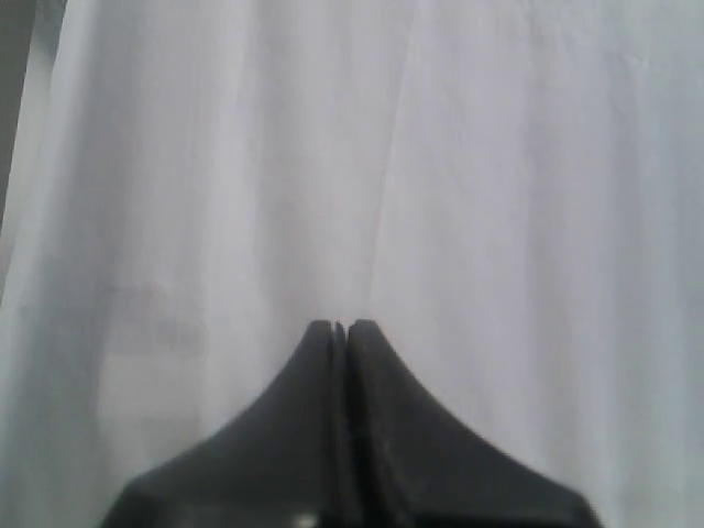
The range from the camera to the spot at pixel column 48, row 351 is 0.607 m.
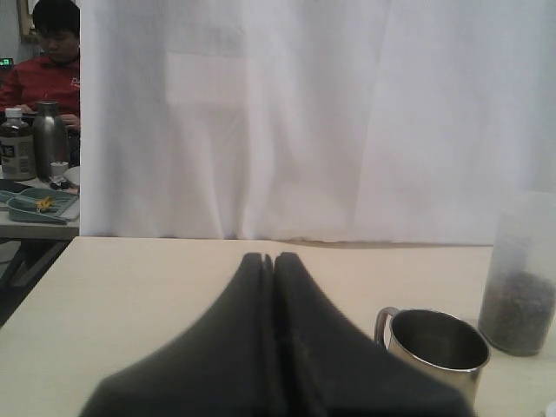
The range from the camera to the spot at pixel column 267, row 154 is 0.656 m.
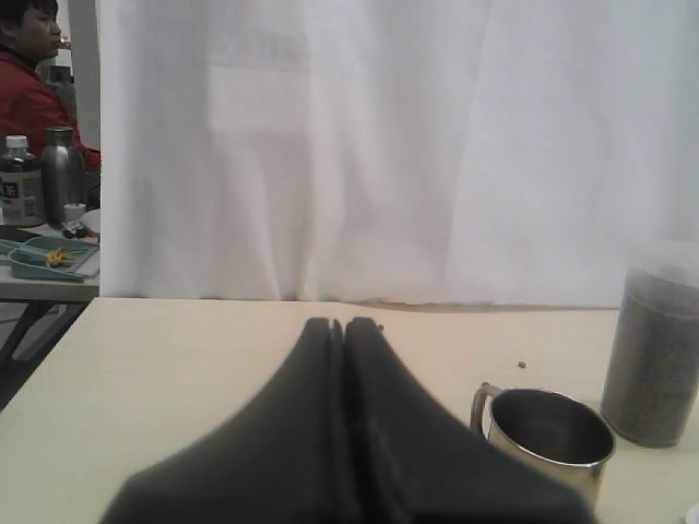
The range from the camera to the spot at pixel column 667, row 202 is 0.724 m.
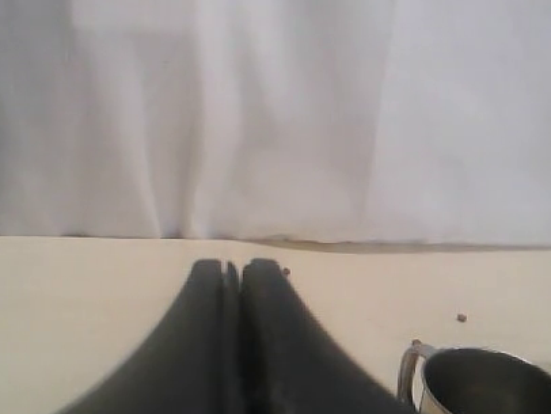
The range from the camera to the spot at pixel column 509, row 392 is 0.417 m.
